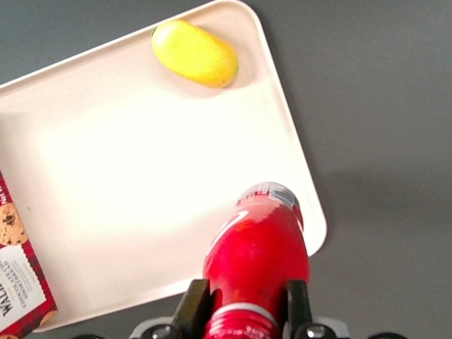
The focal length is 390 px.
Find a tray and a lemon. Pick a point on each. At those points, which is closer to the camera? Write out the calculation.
Tray: at (128, 160), depth ≈ 41.0 cm
Lemon: at (187, 48), depth ≈ 34.3 cm
Compare the depths: 34.3 < 41.0
Closer to the camera: lemon
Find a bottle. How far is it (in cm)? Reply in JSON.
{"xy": [257, 252], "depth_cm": 15.9}
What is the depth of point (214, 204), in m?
0.41
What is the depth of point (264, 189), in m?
0.25
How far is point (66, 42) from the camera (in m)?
0.40
